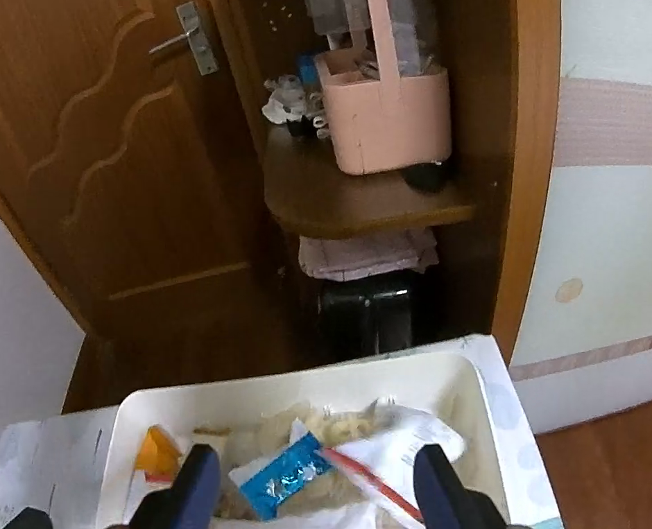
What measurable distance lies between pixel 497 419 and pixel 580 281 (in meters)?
0.34

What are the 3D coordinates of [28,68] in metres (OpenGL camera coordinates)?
(-0.736, 0.547, -0.806)

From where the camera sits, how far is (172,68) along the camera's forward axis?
2.926 feet

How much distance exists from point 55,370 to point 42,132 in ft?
2.57

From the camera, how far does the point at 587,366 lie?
0.73 meters

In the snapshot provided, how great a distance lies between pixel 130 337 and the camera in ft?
4.73

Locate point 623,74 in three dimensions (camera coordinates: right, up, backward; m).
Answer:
(0.326, 0.231, -0.355)

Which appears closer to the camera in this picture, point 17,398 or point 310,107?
point 310,107

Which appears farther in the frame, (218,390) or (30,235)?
(30,235)

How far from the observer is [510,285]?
0.53 m

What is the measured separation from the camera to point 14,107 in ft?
2.82

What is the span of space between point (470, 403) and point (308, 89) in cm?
73.9

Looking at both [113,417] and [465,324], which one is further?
[465,324]

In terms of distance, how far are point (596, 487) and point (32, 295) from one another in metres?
1.75

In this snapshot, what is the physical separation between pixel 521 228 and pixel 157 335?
130.4 cm

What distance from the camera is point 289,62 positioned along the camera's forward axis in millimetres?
903

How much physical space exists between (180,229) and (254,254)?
0.24 m

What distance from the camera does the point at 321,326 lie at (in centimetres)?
94.5

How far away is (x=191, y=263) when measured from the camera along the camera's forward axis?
1284 mm

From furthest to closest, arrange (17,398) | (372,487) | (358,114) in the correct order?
(17,398) > (358,114) > (372,487)

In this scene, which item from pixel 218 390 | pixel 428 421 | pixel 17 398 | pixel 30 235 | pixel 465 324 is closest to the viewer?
pixel 428 421

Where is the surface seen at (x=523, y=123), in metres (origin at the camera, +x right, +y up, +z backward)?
(0.196, 0.150, -0.381)

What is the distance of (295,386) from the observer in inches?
13.27
